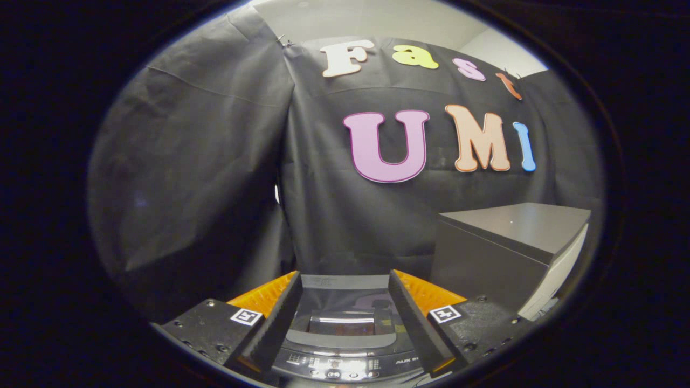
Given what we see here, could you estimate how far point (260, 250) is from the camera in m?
0.47

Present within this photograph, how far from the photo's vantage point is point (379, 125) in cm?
52.6

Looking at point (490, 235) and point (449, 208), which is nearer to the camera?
point (490, 235)

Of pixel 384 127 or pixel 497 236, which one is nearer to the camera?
pixel 497 236

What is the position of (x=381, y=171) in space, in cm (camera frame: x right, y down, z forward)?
(10.0, -10.5, 53.7)

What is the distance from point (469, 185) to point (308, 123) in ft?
2.00

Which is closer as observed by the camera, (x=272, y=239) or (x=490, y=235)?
(x=490, y=235)

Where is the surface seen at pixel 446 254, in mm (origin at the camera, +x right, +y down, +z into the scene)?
(201, 128, 315)

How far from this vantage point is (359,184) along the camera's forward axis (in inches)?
21.67

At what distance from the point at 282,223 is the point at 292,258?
0.16 metres

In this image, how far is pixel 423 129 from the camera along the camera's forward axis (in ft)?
1.65

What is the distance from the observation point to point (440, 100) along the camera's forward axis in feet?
1.60

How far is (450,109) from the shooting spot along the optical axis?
0.49m

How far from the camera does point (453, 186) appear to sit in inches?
20.60

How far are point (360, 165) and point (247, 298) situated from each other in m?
0.51

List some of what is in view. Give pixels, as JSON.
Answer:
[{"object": "grey box-shaped cabinet", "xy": [512, 248]}, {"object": "lid", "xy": [342, 323]}, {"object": "small dark top-loading washing machine", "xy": [345, 345]}]

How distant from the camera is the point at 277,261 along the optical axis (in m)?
0.51

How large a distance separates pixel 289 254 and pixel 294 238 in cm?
7.0
